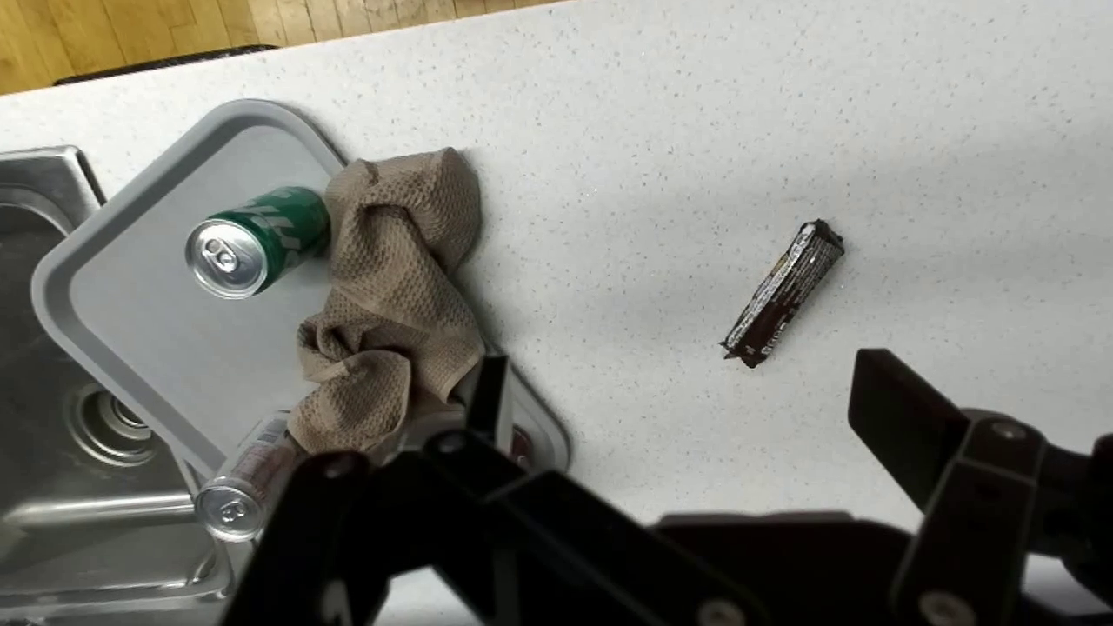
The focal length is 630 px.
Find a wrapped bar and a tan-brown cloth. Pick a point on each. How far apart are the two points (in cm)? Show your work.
Wrapped bar: pixel (783, 295), depth ≈ 48.1 cm
Tan-brown cloth: pixel (395, 269), depth ≈ 45.2 cm
Gap across the image ≈ 28.7 cm
Depth gap = 48.1 - 45.2 = 2.9 cm
Straight-line distance = √(gap across the image² + depth gap²) = √(28.7² + 2.9²) = 28.8 cm
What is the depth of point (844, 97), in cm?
44.9
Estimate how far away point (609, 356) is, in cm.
54.0
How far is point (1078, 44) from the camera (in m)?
0.428
